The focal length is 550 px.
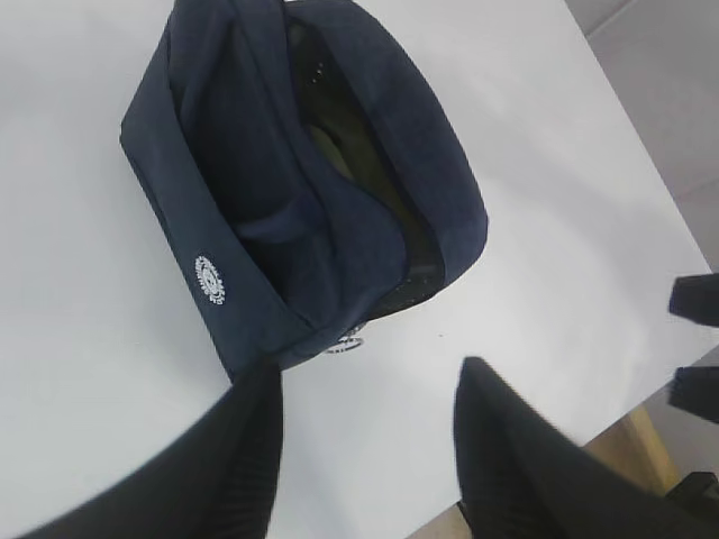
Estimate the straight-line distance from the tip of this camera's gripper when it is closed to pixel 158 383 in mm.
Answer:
261

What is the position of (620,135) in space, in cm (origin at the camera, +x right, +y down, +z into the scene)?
(29.4, -13.4, 63.1)

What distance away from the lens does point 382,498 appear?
1.265 feet

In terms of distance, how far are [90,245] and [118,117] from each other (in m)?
0.095

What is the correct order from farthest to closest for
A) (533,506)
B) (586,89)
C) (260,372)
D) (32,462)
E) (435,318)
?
(586,89), (435,318), (32,462), (260,372), (533,506)

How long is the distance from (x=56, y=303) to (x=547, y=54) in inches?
21.18

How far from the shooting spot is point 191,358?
1.162 ft

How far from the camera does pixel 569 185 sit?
56.7 centimetres

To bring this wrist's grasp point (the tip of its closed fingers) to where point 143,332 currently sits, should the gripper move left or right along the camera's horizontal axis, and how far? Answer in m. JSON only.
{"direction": "left", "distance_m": 0.139}

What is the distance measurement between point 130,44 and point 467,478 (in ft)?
1.309

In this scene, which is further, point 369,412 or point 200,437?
point 369,412

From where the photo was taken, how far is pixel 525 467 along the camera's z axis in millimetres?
77

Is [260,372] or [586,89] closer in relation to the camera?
[260,372]

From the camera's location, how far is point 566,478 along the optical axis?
0.074m

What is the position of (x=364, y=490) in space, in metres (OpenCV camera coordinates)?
(0.002, 0.163, 0.381)

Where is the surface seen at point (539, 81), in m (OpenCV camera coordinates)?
(0.190, -0.183, 0.591)

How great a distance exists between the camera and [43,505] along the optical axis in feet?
0.987

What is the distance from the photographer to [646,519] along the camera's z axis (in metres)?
0.064

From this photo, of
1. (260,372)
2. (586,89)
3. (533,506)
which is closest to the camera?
(533,506)

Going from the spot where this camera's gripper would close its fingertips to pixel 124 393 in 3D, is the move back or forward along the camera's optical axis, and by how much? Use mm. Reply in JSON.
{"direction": "forward", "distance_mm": 213}

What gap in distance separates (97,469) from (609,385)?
427 millimetres

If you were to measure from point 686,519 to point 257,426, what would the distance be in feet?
0.206

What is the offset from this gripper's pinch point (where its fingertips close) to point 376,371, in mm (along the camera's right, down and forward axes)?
(9, 55, 290)

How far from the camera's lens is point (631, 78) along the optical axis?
65.0cm

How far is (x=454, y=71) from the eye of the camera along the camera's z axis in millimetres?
536

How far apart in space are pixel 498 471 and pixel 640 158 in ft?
2.087

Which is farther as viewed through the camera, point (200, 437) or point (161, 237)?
point (161, 237)
